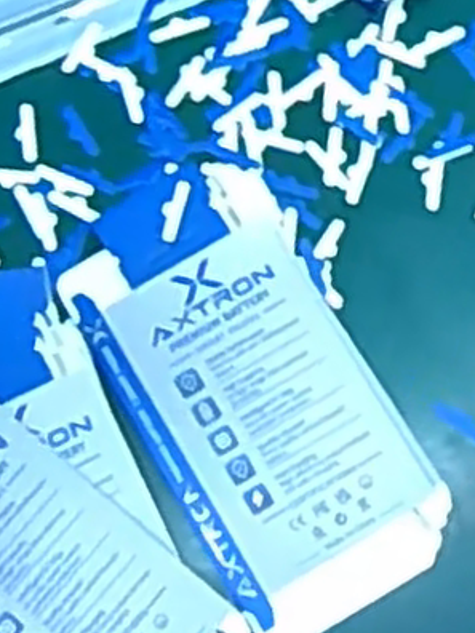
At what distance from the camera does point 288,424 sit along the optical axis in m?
0.440

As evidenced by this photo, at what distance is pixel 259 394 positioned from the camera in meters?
0.443

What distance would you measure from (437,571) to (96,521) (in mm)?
134

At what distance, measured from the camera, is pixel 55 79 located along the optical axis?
0.493 m

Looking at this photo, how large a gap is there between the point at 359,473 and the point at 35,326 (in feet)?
0.470

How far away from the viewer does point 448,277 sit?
0.464 metres

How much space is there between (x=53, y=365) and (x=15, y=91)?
128mm

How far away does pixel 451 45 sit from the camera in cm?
49.0

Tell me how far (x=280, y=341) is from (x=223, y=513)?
7.3 cm

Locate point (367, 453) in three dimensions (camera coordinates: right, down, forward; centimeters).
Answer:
(5.1, 5.4, 43.4)

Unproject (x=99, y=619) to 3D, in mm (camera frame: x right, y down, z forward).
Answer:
(-52, 115, 417)

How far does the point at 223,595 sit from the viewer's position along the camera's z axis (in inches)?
16.59

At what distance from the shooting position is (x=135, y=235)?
0.464 metres

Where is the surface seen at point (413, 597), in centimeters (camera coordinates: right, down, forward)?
(6.9, 10.9, 42.6)

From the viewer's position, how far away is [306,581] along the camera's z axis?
424mm

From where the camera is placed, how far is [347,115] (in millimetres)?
480

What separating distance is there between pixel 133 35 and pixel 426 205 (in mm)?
148

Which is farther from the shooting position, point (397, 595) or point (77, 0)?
point (77, 0)

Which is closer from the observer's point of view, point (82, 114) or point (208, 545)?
point (208, 545)

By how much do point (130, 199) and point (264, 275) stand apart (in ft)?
0.221
